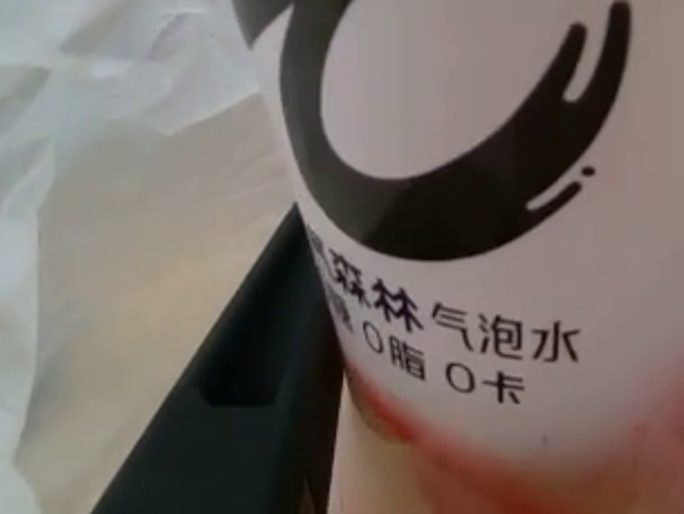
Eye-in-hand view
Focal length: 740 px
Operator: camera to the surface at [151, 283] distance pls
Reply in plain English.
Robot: From the lens, the surface at [151, 283] is about 18.5 centimetres away.
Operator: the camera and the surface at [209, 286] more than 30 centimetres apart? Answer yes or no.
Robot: No
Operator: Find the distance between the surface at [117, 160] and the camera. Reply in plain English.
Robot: The distance between the lens and the surface at [117, 160] is 17.0 centimetres.
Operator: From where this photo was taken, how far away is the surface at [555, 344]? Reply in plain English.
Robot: The surface at [555, 344] sits 6.9 centimetres from the camera.
